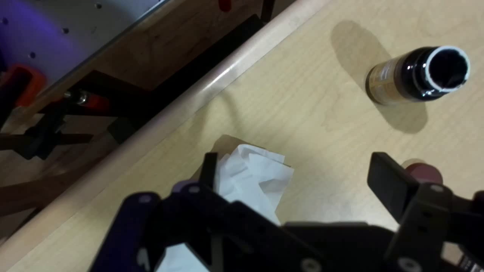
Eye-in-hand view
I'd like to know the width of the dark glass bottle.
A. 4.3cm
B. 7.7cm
A
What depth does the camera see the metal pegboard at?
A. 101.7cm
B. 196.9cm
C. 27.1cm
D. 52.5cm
C
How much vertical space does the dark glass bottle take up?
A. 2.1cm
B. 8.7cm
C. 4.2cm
B
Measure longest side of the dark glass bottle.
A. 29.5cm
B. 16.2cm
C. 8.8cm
C
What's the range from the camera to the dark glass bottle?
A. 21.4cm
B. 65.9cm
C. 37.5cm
A
